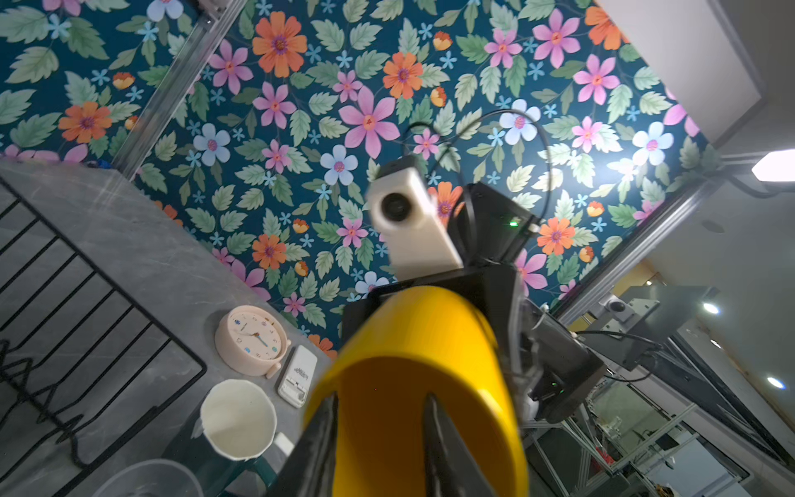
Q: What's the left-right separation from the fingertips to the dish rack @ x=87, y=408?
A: Left by 32 centimetres.
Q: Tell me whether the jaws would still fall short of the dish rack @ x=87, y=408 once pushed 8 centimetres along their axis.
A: Yes.
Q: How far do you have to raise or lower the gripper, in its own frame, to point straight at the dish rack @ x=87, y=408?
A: Down by 19 centimetres.
